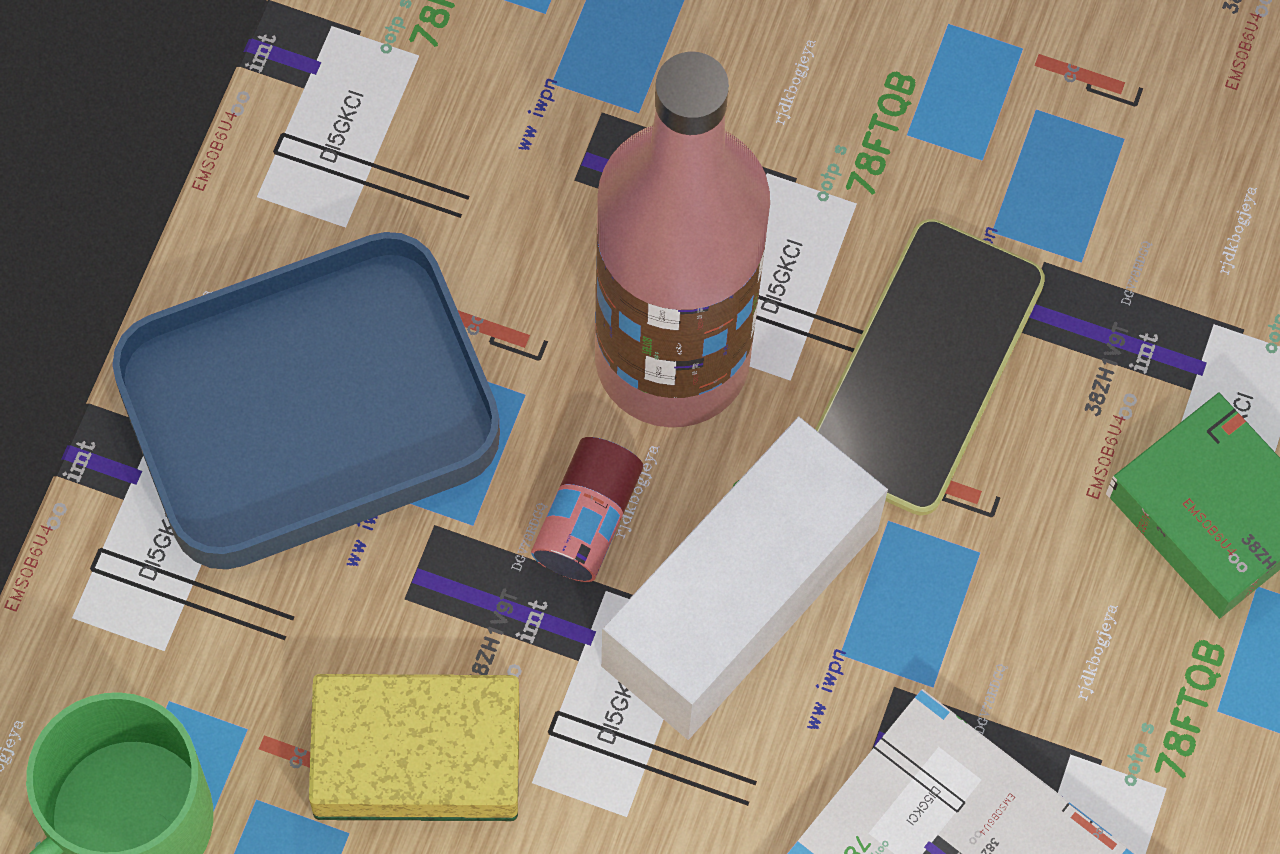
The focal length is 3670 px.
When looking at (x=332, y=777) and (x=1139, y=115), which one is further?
(x=1139, y=115)

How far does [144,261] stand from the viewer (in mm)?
2561

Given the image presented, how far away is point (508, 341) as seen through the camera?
1.785 meters

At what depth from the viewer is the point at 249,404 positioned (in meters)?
1.768

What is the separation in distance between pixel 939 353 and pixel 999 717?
182mm

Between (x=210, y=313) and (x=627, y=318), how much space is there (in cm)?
23.4

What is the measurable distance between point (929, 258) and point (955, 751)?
0.256 m

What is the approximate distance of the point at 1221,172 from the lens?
1.823 m

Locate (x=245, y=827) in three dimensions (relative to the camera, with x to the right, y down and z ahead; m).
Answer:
(-0.183, 0.185, 1.698)

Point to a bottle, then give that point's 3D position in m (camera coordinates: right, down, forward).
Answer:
(679, 254), at (0.017, -0.075, 1.586)

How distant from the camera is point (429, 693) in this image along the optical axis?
1.688 meters

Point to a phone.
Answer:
(930, 361)

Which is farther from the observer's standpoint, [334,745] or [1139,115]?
[1139,115]

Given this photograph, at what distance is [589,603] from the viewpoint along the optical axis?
5.705ft

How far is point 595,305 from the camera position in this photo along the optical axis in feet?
5.665

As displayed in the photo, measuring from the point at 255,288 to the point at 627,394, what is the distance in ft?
0.619

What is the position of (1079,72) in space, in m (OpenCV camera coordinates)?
(0.221, -0.178, 1.841)

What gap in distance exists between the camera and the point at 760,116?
182.9 centimetres
